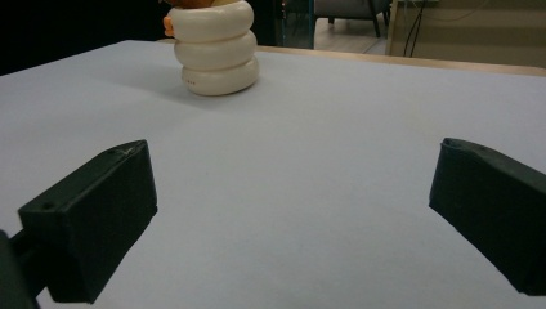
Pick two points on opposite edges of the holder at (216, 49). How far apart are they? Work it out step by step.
Actual size: about 9.8 cm
Edge pixels: (174, 49), (256, 45)
Size in the image = sqrt((256 - 174)^2 + (49 - 45)^2) = 82 px
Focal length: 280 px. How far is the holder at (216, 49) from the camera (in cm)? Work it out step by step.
Depth = focal length * actual size / size in the image = 280 * 9.8 / 82 = 33.5 cm
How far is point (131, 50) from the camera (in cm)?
58.7
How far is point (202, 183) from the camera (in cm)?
22.0
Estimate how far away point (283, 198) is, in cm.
19.9
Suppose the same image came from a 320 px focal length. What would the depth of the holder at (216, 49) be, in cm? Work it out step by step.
Depth = focal length * actual size / size in the image = 320 * 9.8 / 82 = 38.2 cm
